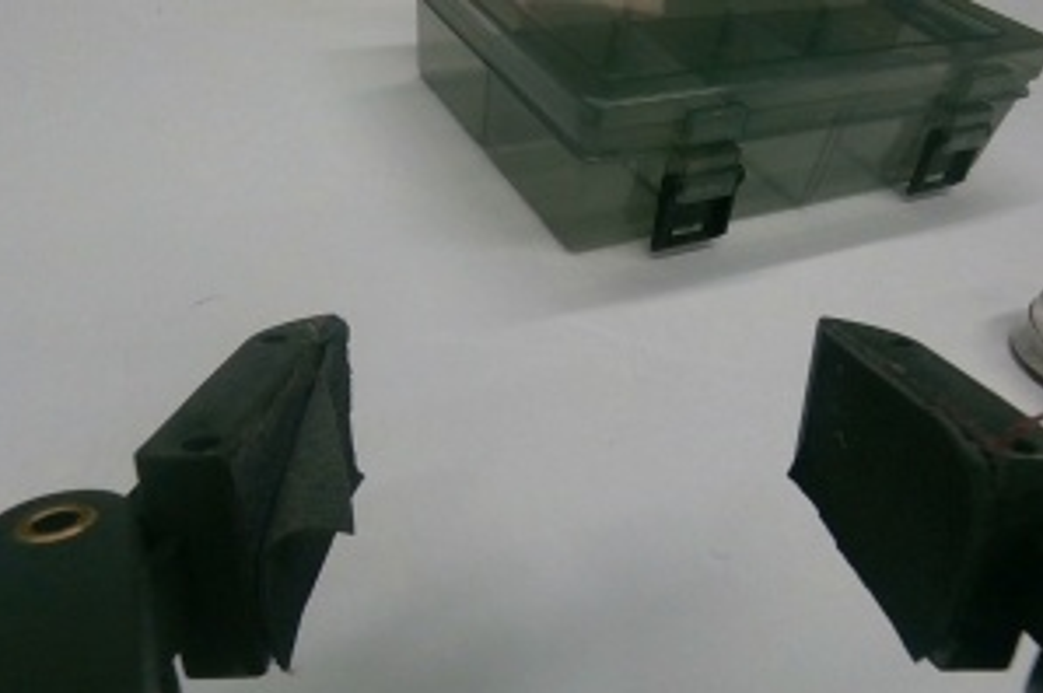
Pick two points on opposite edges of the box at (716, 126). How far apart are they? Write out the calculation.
Physical size: about 19.0 cm
Endpoints: (467, 126), (995, 126)
Size in the image = 995 - 467 = 528 px
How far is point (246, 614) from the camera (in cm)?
7.8
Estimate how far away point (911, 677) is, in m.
0.153
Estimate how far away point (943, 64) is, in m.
0.249
